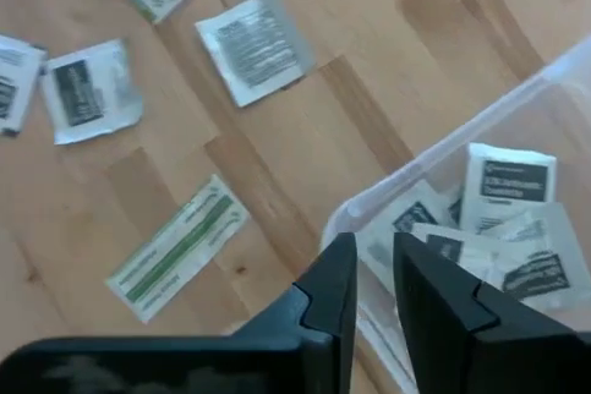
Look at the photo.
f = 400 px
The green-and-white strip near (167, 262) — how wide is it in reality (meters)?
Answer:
about 0.032 meters
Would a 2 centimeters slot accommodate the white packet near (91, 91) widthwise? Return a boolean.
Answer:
false
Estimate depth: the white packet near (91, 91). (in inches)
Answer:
about 9.2 inches
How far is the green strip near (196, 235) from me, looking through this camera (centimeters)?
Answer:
about 23.1 centimeters
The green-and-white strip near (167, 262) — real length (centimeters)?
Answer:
about 8.7 centimeters
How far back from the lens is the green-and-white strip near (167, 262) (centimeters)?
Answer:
about 23.0 centimeters
